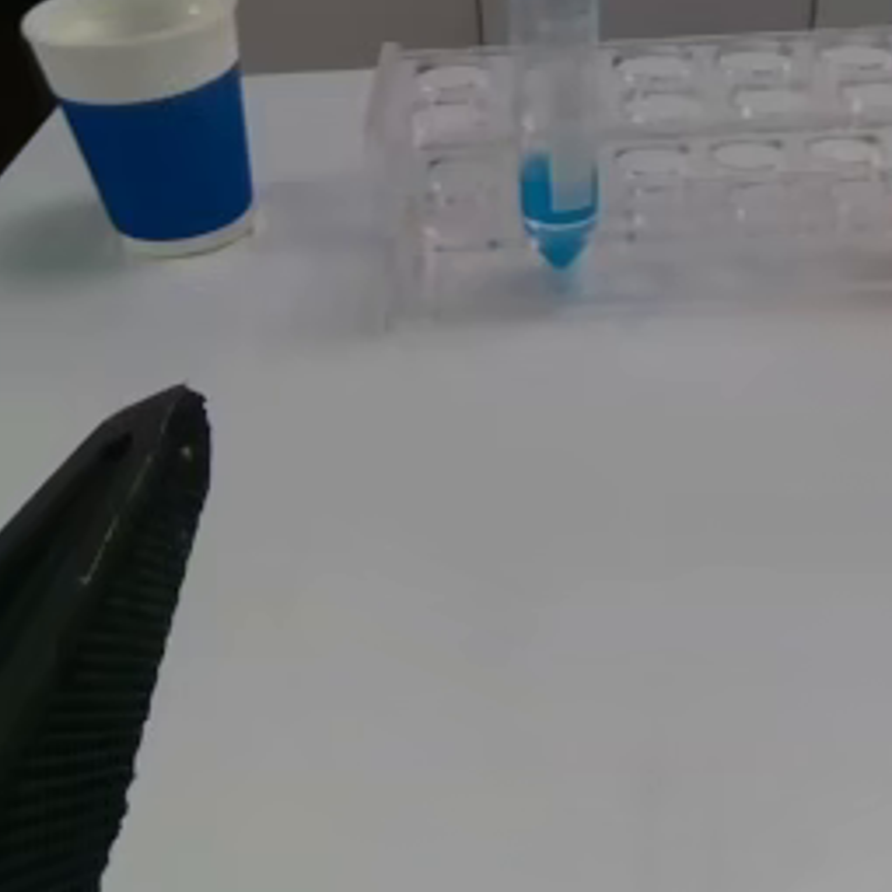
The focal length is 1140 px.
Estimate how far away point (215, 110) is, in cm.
42.9
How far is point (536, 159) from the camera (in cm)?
39.0
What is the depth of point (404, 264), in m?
0.407
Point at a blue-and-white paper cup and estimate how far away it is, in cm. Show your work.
Pixel: (138, 106)
Edge pixels: (68, 122), (242, 108)
Span in pixels = sqrt((242 - 68)^2 + (122 - 108)^2) = 175 px
Actual span ≈ 6.4 cm
Distance = focal length * actual span / span in pixels = 1140 * 6.4 / 175 = 41.7 cm
